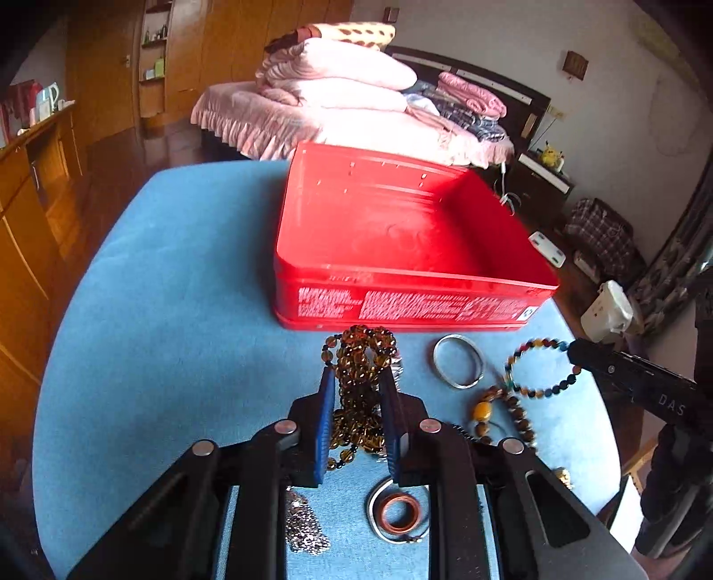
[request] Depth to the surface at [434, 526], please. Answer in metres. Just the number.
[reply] 0.045
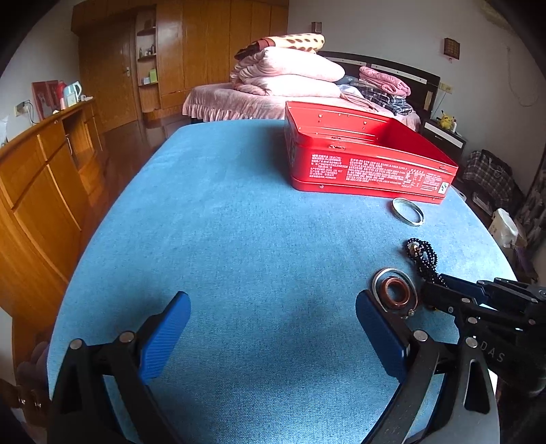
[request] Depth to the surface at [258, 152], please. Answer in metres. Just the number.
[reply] 0.317
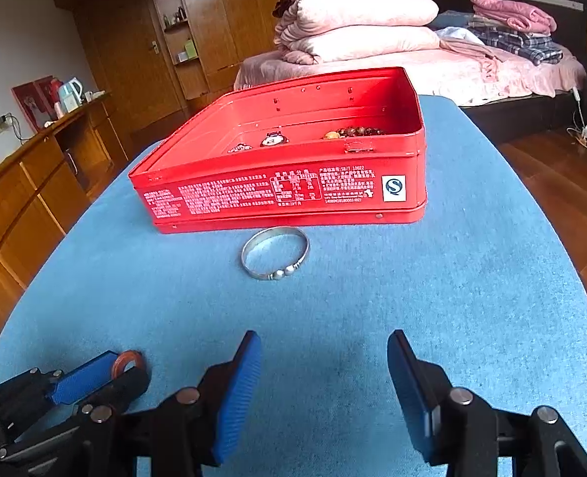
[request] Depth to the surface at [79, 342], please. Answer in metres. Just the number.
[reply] 0.203
